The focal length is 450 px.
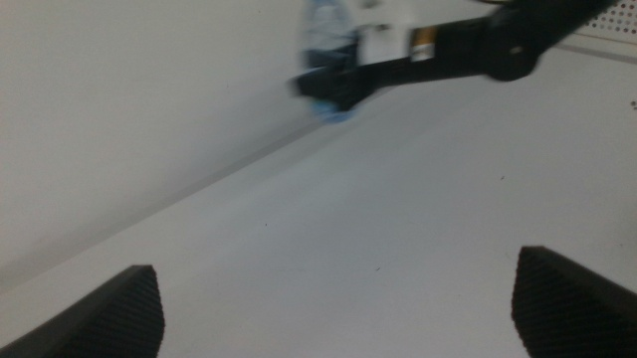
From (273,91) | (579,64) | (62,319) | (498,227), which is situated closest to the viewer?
(62,319)

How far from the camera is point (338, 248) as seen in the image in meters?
0.559

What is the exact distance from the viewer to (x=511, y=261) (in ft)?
1.678

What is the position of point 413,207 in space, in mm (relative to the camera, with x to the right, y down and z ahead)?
(120, 34, 597)

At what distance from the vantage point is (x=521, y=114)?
28.87 inches

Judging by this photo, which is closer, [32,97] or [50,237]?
[32,97]

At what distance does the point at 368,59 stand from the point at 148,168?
38.4 centimetres

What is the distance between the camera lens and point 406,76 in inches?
18.14

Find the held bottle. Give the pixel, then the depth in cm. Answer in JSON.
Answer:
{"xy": [323, 45], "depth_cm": 46.7}

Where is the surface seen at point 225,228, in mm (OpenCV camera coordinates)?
(-133, 64, 613)

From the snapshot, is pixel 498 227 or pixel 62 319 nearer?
pixel 62 319

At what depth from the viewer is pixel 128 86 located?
59.7 centimetres

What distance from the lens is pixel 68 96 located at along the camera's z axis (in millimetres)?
555

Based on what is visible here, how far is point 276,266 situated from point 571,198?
1.259ft

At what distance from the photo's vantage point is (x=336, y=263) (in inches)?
21.31

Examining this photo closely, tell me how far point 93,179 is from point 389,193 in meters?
0.410

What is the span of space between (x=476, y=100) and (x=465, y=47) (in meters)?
0.392

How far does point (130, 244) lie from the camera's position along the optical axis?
61.1cm
